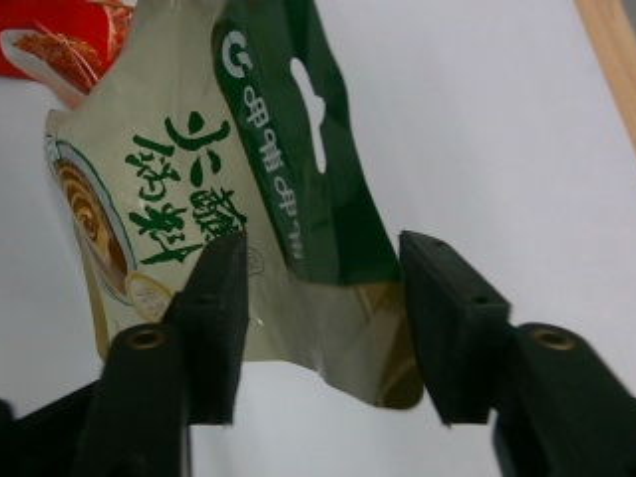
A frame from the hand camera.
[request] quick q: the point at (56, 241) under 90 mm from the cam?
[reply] No
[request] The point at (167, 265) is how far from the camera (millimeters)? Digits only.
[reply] 158
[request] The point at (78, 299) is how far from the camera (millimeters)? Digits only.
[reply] 206
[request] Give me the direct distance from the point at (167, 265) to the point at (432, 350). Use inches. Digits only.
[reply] 4.3
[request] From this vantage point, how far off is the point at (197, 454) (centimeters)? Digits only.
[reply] 20.7
